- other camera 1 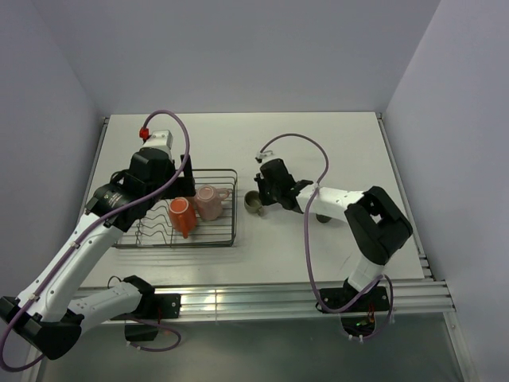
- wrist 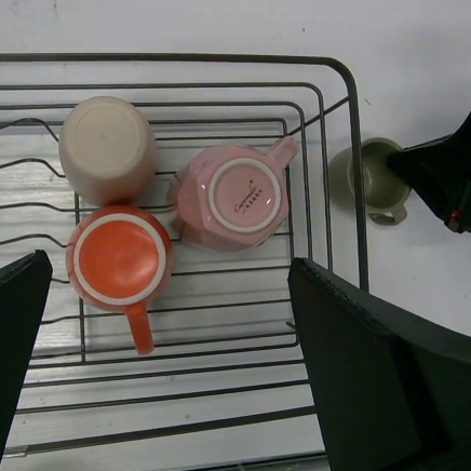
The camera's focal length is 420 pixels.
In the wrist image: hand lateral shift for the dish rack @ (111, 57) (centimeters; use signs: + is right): -4.8
